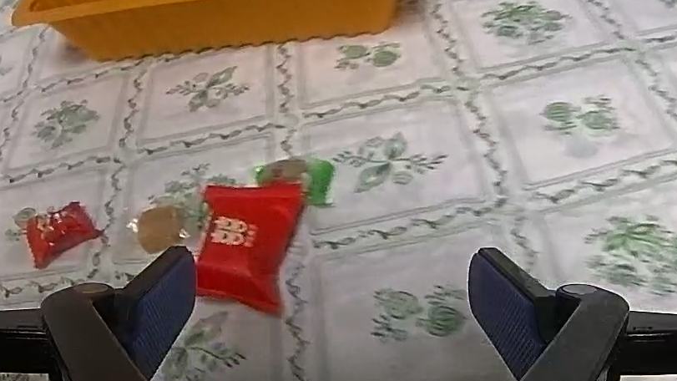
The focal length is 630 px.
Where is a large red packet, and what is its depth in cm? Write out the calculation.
Pixel: (246, 242)
Edges: (202, 239), (288, 249)
Span in pixels = sqrt((288 - 202)**2 + (249 - 239)**2) = 87 px
Real span ~ 3.8 cm
Distance from the camera = focal length * real span / span in pixels = 630 * 3.8 / 87 = 27.5 cm
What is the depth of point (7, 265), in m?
0.31
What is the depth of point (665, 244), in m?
0.24
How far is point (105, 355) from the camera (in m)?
0.07
